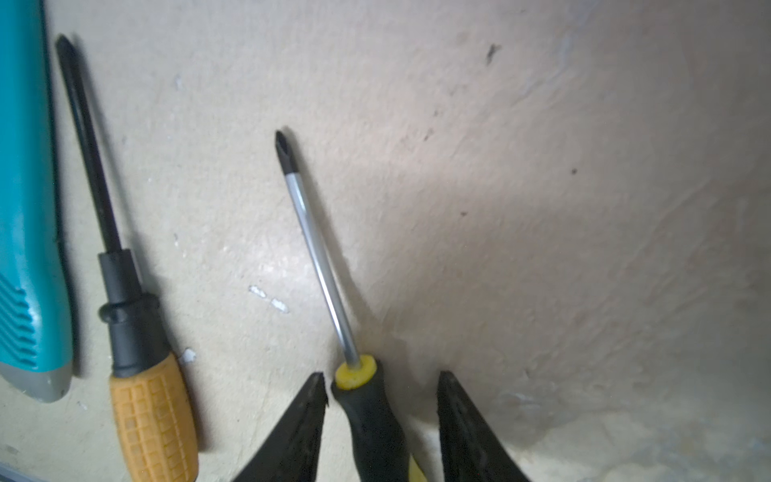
[request] Q: how far are the fingertips from the black-and-yellow screwdriver at (366, 417) (centimetres)?
[reply] 0.8
